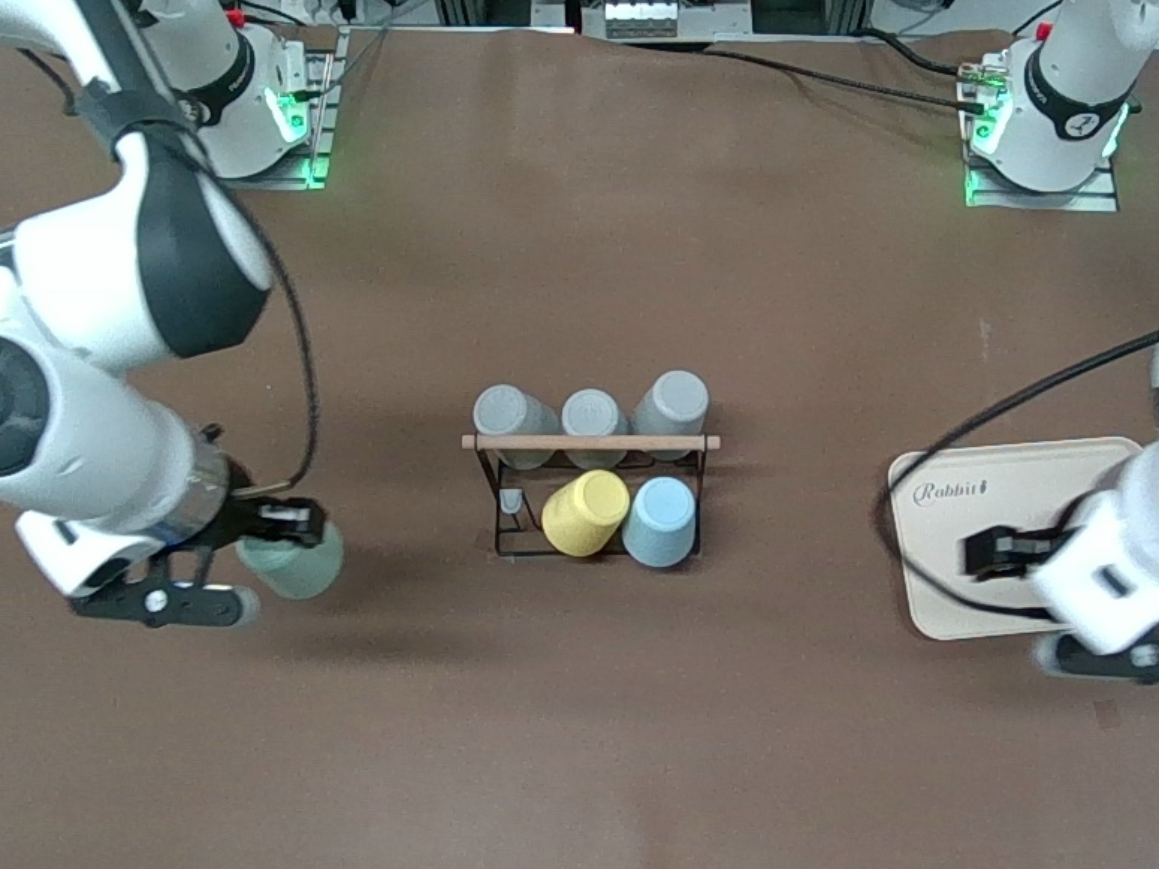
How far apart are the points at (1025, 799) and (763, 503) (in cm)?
41.7
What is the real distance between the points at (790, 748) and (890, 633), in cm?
17.1
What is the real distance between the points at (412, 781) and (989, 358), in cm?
82.9
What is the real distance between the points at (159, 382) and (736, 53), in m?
0.864
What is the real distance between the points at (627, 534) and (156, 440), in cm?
49.8
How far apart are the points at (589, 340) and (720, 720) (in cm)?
48.2
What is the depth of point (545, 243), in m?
1.236
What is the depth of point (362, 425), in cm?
116.0
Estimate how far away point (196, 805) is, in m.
1.016
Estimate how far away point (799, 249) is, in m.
1.235
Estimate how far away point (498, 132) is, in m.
1.285
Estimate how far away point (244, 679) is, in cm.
106.0
